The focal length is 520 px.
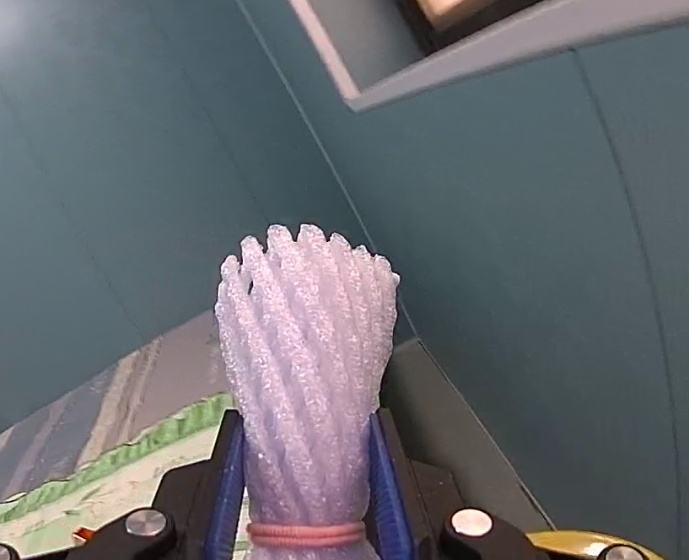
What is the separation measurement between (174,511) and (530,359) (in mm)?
577

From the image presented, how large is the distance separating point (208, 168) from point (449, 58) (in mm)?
1356

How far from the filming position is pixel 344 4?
0.807m

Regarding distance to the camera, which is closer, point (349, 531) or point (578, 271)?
point (349, 531)

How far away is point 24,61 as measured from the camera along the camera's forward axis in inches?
56.07

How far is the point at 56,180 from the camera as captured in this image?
5.085 ft

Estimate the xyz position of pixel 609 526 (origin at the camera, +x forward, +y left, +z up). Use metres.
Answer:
(0.529, -0.333, -0.300)

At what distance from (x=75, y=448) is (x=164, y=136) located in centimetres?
100.3

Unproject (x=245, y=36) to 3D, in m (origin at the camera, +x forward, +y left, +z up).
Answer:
(1.524, 0.307, 0.787)

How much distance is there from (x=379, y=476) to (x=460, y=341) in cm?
97.2

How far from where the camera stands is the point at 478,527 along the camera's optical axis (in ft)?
0.246

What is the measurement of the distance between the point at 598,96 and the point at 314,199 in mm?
1494

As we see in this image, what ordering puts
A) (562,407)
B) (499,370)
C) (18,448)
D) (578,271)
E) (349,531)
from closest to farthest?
(349,531), (578,271), (562,407), (499,370), (18,448)

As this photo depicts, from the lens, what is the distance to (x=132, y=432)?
1.068 m

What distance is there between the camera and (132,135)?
1555 millimetres

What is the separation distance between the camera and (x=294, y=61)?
1220mm

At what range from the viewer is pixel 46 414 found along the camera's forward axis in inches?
63.45

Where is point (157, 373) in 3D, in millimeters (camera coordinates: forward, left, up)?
(1364, 520, -259)

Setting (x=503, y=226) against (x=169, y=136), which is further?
(x=169, y=136)

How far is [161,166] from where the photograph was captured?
62.86 inches

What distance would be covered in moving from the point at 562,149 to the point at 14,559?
1.056ft

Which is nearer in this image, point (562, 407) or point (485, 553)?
point (485, 553)

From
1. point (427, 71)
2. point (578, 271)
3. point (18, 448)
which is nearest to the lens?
point (578, 271)
